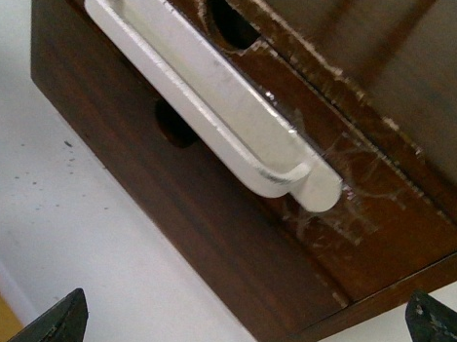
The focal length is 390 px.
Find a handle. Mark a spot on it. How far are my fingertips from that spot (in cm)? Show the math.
Where the fingertips would meet: at (238, 299), depth ≈ 10.0 cm
Handle: at (208, 91), depth ≈ 22.2 cm
Ahead = object depth - fingertip depth = 22.2 - 10.0 = 12.2 cm
Right of the fingertips ≈ -0.8 cm
Down from the fingertips ≈ -9.2 cm
Distance = √(ahead² + right² + down²) = √(12.2² + (-0.8)² + (-9.2)²) = 15.3 cm
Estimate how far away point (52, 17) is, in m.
0.30
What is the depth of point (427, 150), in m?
0.17
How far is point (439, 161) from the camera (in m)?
0.17
